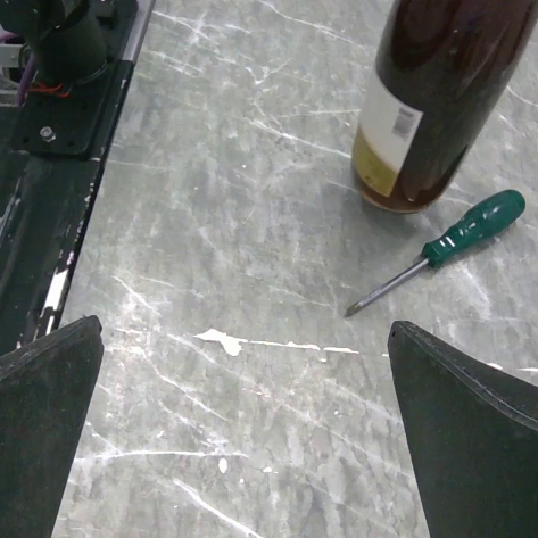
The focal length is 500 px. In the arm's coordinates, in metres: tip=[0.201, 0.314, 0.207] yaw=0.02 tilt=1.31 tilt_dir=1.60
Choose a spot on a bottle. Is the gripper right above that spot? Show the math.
Bottle: at (455, 40)
Going straight down, the gripper lands at: (259, 426)
Gap right in the image ≈ 0.097 m
Gap up in the image ≈ 0.151 m
Image right, in the arm's axes = (cos(yaw), sin(yaw)) = (cos(0.02), sin(0.02)) = (1.000, 0.020)
Image up, in the arm's axes = (-sin(yaw), cos(yaw)) = (-0.020, 1.000)
Move = gap right * image right + gap up * image up = 0.097 * (1.000, 0.020) + 0.151 * (-0.020, 1.000) = (0.094, 0.153) m
Goal = tip + move = (0.201, 0.314) + (0.094, 0.153) = (0.295, 0.467) m
Length of the move = sqrt(0.094^2 + 0.153^2) = 0.180 m
Lined up (within 0.02 m)? 0.180 >= 0.02, so no
